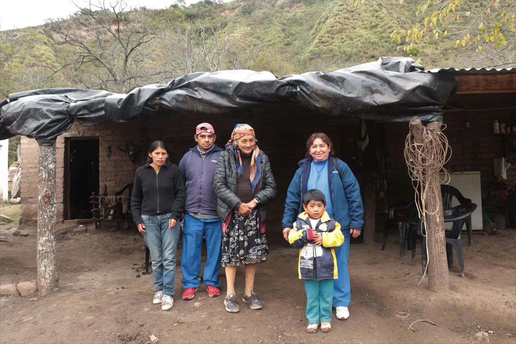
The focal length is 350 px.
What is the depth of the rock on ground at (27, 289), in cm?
423.8
